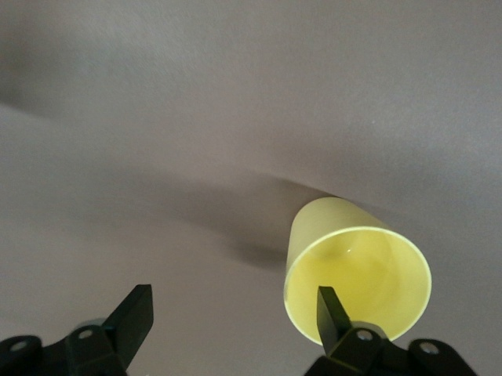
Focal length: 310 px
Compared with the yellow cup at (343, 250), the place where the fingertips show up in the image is lower.
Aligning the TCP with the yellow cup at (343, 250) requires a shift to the right.
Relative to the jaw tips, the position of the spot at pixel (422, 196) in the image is higher.
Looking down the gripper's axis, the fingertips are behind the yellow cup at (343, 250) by 0.075m.
